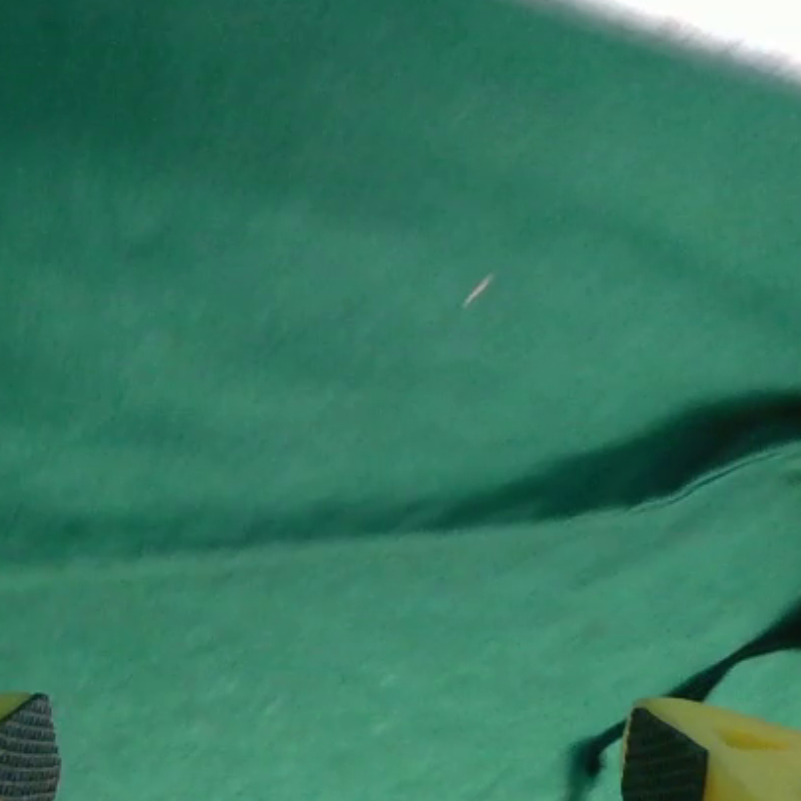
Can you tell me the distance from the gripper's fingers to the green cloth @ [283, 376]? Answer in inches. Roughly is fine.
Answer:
roughly 3 inches
